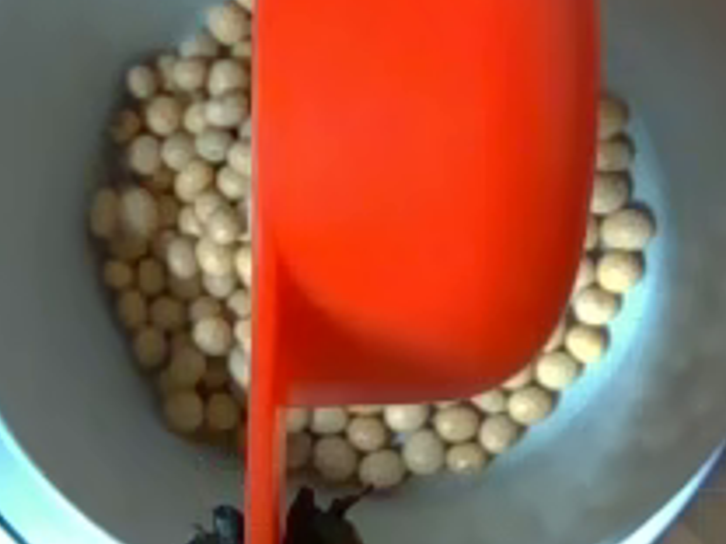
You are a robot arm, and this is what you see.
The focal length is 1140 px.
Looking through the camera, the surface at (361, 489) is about 0.190 metres away.
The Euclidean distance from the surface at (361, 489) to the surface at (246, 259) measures 0.042 metres.
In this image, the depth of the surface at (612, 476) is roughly 0.162 metres.
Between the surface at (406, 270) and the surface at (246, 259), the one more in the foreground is the surface at (406, 270).
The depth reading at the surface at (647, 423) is 0.167 metres.
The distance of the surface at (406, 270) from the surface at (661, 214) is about 0.104 metres.
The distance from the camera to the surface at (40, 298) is 0.174 metres.
